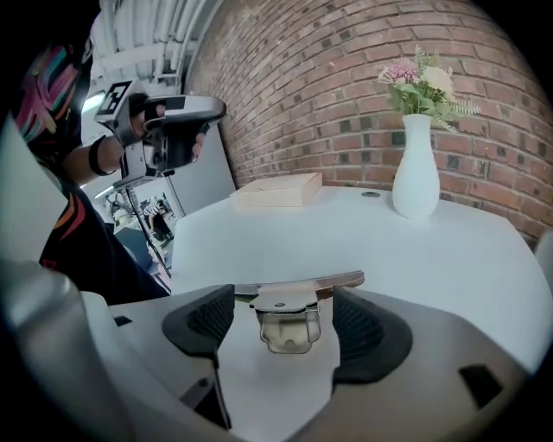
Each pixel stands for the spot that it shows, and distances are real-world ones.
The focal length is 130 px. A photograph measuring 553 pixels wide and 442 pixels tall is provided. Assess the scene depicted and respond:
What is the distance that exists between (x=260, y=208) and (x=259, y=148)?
0.556 m

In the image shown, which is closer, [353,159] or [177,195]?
[353,159]

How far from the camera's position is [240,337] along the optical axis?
11.3 cm

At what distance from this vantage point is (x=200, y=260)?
0.261 m

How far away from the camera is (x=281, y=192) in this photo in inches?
16.09

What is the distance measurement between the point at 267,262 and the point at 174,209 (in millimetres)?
1146

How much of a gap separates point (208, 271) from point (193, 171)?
1.050m

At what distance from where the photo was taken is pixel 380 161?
0.361 meters

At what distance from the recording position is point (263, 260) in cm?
22.6

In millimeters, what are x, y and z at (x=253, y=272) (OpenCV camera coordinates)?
(-41, 82, 204)

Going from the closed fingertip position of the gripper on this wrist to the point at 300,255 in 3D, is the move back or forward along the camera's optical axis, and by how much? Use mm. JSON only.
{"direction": "forward", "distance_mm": 109}

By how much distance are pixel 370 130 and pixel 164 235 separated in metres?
4.104

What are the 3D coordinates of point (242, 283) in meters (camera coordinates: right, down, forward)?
(-0.056, 0.095, 0.187)

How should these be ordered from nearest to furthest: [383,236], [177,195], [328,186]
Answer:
[383,236], [328,186], [177,195]

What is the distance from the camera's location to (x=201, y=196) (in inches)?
40.73

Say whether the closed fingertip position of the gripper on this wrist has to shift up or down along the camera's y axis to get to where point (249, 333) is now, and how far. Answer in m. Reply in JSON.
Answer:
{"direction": "down", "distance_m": 0.069}

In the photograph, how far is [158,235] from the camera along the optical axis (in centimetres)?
261.7

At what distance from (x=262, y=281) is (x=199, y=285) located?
118mm

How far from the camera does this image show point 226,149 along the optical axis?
1149mm

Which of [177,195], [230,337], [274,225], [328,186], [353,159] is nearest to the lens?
[230,337]

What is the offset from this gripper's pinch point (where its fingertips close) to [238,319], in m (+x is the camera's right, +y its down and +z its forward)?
(-0.042, 0.065, 0.026)

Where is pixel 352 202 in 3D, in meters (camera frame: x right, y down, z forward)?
(0.214, -0.058, 0.349)

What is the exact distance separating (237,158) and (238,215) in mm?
860

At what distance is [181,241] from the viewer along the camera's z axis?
37.4 centimetres

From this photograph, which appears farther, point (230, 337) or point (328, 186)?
point (328, 186)

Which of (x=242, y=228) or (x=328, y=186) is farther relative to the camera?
(x=328, y=186)

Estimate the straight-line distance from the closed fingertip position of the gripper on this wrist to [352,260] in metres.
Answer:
0.139
